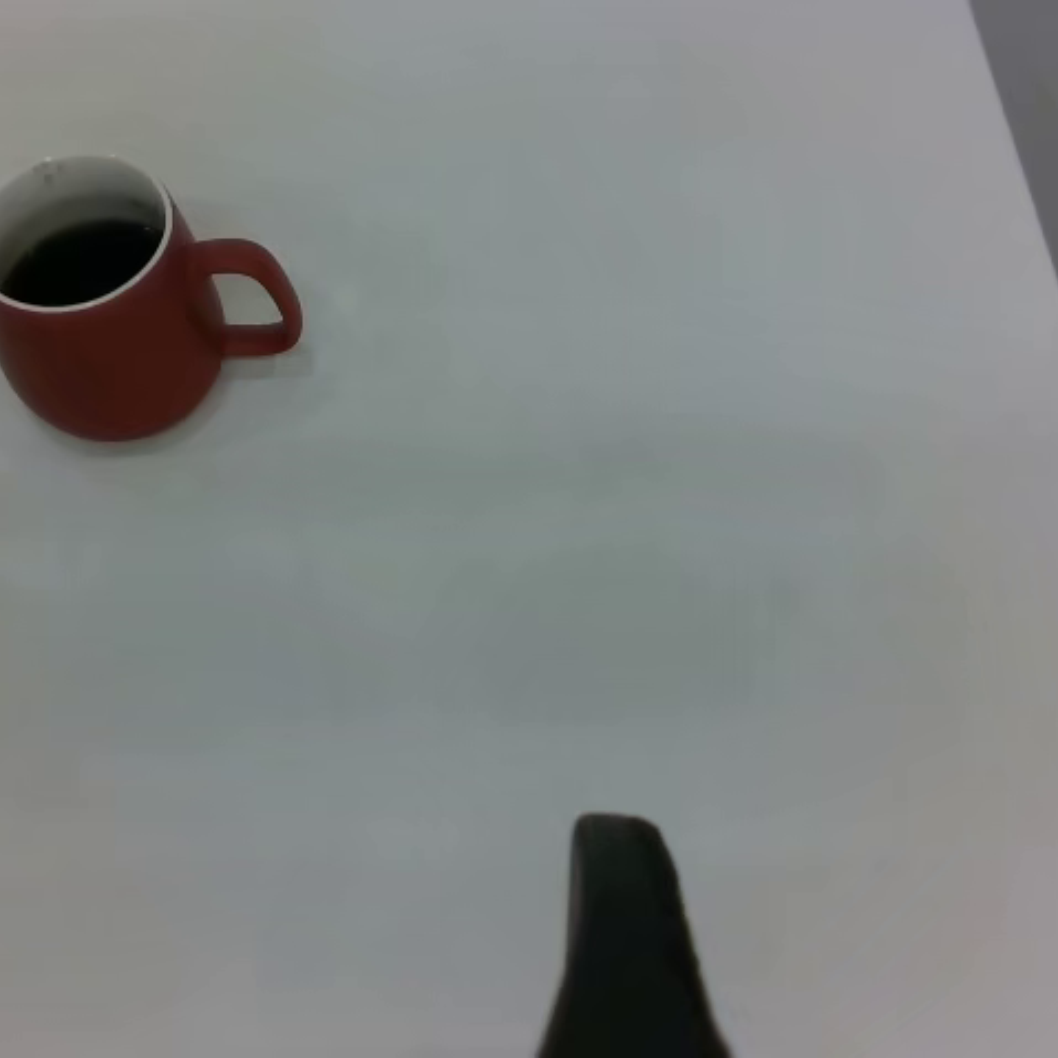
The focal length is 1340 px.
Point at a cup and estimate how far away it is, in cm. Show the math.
Location: (100, 330)
Edges: (40, 164), (198, 406)
Size in the image = √((198 − 40)² + (406 − 164)²) = 289 px
True size ≈ 11.7 cm
Distance = focal length × true size / size in the image = 1340 × 11.7 / 289 = 54.2 cm
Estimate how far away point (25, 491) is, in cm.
56.3
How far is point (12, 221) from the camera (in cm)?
55.7
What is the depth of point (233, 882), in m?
0.480
